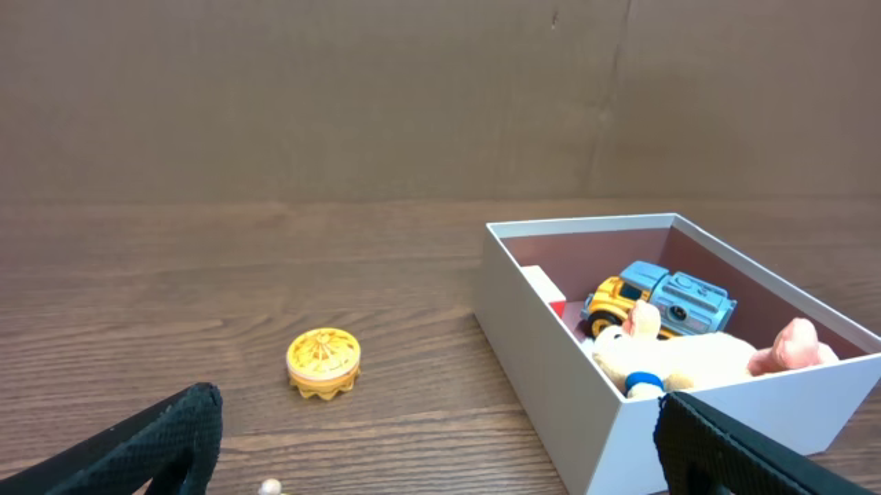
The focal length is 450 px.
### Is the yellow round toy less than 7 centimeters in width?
yes

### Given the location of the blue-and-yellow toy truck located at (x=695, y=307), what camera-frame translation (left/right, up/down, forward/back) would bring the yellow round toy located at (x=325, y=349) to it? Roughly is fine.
27 centimeters to the right, 3 centimeters up, 1 centimeter forward

